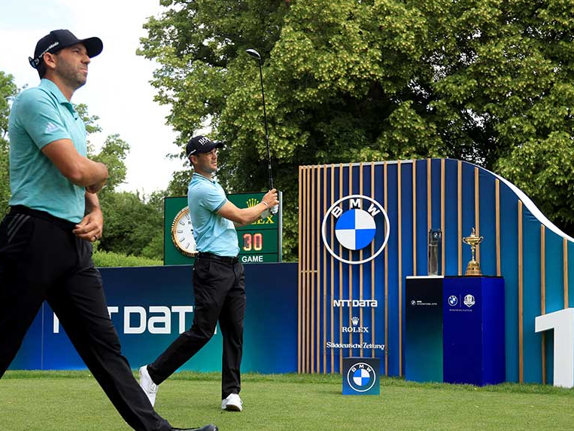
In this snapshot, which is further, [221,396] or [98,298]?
[221,396]

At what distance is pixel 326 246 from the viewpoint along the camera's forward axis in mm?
11449

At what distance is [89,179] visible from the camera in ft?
13.0

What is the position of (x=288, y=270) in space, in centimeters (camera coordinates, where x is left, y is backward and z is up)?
(-2, -1189, -71)

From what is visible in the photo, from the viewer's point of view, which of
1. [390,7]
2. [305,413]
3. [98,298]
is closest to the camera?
[98,298]

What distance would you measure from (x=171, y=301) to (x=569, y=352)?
531 centimetres

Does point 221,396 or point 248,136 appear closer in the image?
point 221,396

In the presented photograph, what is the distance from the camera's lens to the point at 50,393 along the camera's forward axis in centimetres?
826

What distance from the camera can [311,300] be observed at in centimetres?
1149

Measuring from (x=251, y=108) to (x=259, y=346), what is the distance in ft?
38.9

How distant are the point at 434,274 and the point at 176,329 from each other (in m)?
3.74

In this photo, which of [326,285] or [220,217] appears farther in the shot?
[326,285]

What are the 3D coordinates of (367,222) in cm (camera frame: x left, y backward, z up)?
(-97, -1126, -9)

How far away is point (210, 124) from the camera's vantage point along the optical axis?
83.1ft

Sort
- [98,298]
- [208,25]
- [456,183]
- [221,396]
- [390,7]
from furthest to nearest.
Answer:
[208,25]
[390,7]
[456,183]
[221,396]
[98,298]

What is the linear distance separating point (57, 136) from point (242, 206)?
1162 centimetres

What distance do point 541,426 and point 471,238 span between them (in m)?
4.21

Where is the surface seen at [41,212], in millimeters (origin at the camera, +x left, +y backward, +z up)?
(1058, -3941, 12)

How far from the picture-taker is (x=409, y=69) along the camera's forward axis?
76.6ft

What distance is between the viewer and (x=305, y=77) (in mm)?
23320

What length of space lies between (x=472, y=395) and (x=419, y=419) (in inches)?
98.7

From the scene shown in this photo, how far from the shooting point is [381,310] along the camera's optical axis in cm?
1103

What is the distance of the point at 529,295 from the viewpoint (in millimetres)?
10146
